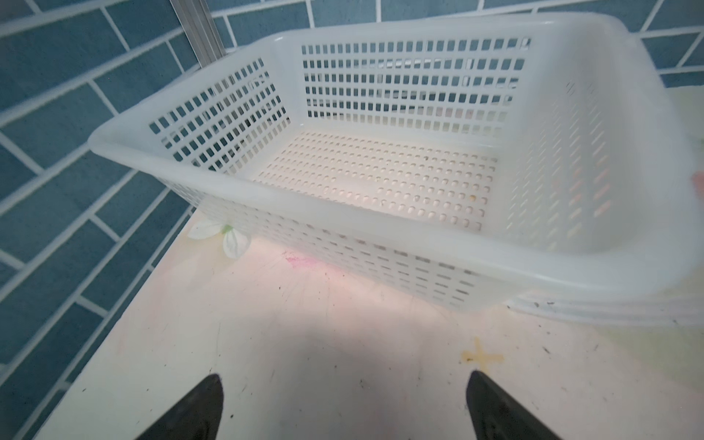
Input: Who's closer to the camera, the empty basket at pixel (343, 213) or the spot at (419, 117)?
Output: The empty basket at pixel (343, 213) sits closer.
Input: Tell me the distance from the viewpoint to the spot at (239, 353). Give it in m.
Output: Around 0.178 m.
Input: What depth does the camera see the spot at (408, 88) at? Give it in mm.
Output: I'd say 285 mm.
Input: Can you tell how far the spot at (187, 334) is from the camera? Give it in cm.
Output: Close to 19.2 cm.
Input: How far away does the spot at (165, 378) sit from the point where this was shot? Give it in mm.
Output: 174 mm, roughly.
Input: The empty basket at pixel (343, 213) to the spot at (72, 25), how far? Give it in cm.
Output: About 34.8 cm.
